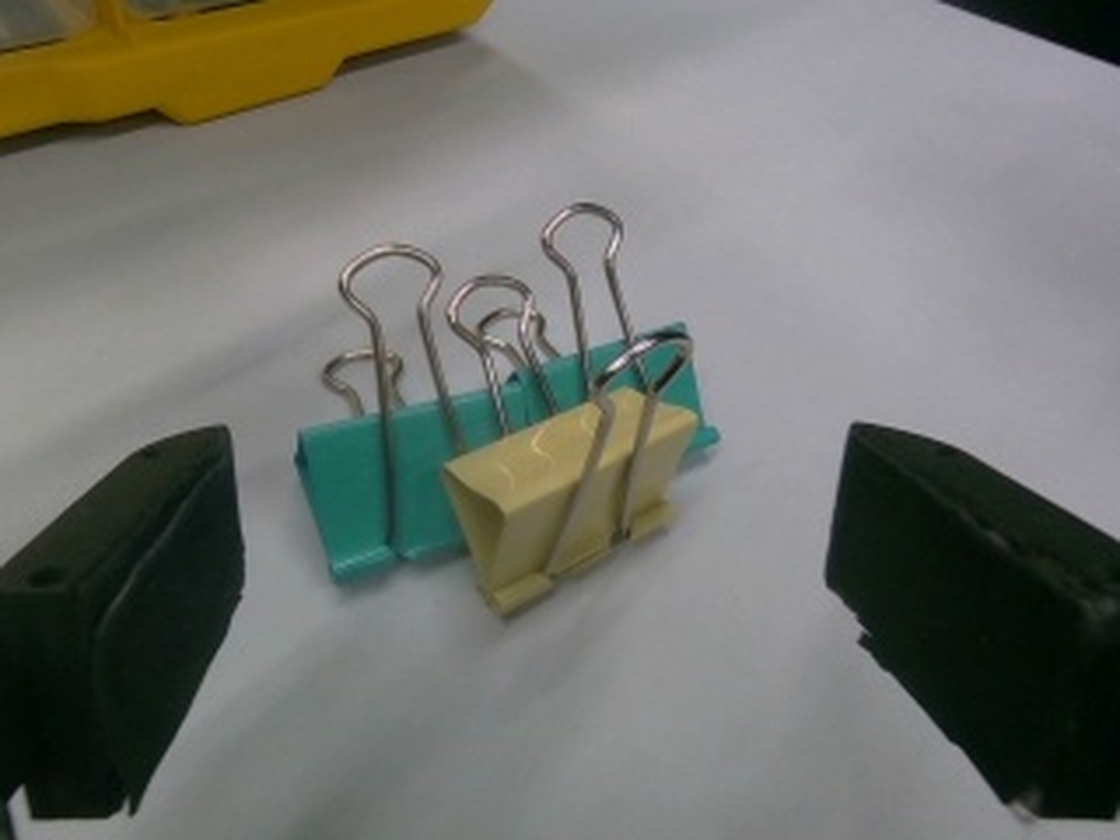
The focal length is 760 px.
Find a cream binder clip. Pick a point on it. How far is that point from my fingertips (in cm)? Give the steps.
Where the fingertips would meet: at (523, 471), depth ≈ 11.4 cm
Cream binder clip: at (558, 488), depth ≈ 12.5 cm
Ahead = object depth − fingertip depth = 12.5 − 11.4 = 1.1 cm
Right of the fingertips ≈ 0.7 cm
Down from the fingertips ≈ 0.4 cm
Straight-line distance = √(ahead² + right² + down²) = √(1.1² + 0.7² + 0.4²) = 1.4 cm
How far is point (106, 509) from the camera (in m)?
0.074
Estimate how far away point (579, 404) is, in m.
0.152
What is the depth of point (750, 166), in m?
0.252
